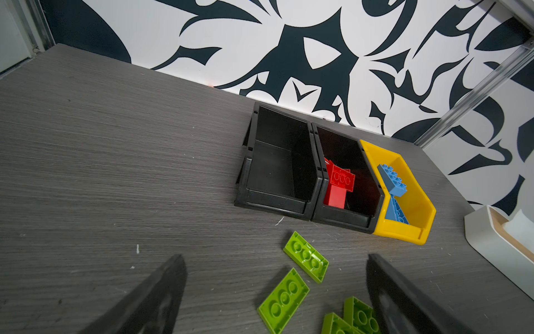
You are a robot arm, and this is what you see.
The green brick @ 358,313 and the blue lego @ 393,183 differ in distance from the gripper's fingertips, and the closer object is the green brick.
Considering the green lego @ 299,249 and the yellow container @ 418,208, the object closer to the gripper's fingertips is the green lego.
